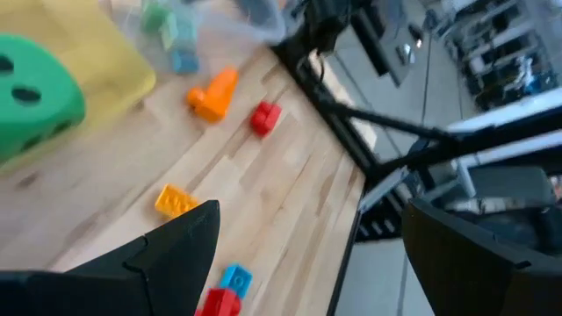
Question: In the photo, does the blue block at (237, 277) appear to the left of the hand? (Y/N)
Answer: Y.

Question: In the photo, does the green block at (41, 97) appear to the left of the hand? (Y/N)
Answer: Y.

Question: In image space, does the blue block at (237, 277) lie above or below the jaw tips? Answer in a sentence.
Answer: In the image, the blue block at (237, 277) is below the jaw tips.

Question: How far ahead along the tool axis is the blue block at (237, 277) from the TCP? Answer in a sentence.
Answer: The approach-axis offset between the TCP and the blue block at (237, 277) is 20.1 cm.

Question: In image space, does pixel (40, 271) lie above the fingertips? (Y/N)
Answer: N.

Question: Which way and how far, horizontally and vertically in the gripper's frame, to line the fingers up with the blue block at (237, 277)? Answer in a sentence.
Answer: The sideways and vertical offset from the gripper's axis to the blue block at (237, 277) is 7.1 cm left and 21.7 cm down.

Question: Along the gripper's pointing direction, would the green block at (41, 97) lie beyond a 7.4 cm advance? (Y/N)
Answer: Y.

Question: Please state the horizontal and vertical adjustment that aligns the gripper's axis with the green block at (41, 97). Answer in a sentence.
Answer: The in-plane displacement from the gripper axis to the green block at (41, 97) amounts to 20.4 cm left and 2.6 cm up.

